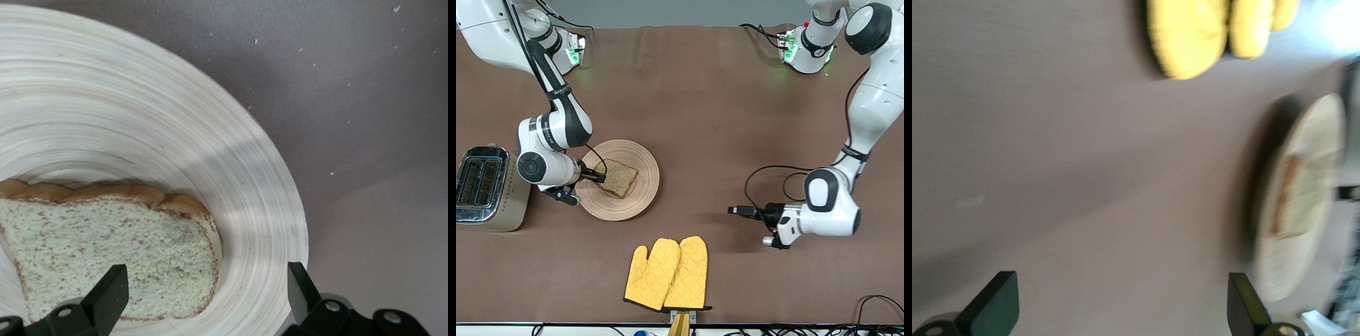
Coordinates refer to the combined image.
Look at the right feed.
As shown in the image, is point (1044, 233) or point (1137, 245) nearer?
point (1044, 233)

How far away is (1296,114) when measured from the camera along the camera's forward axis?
51.4 centimetres

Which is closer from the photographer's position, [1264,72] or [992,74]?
[992,74]

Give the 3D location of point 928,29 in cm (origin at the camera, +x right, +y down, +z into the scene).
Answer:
(-8.6, -5.8, 14.8)

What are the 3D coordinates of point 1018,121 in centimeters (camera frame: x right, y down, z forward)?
(-6.2, -2.5, 18.9)

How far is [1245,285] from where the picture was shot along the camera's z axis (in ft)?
0.447

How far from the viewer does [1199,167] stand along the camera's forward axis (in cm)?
34.0

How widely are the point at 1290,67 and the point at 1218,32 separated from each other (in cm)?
23.0

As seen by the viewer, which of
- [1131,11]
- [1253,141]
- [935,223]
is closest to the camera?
[935,223]

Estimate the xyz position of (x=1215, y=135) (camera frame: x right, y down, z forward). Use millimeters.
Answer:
(78, -32, 349)

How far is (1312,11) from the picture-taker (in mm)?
474

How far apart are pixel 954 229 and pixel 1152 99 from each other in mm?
158

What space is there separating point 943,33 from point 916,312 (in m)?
0.130

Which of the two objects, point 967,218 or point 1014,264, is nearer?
point 967,218

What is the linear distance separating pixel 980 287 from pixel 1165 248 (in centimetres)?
17.2

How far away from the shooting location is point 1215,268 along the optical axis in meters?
0.421

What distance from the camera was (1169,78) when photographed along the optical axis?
0.275 meters

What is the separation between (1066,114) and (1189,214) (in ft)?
0.598

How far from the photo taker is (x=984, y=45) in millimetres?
166

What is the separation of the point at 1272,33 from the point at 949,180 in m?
0.365

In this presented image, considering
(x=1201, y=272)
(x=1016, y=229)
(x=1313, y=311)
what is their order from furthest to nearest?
(x=1313, y=311) > (x=1201, y=272) > (x=1016, y=229)

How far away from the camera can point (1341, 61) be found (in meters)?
0.644

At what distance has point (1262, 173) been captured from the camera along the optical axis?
1.531 ft
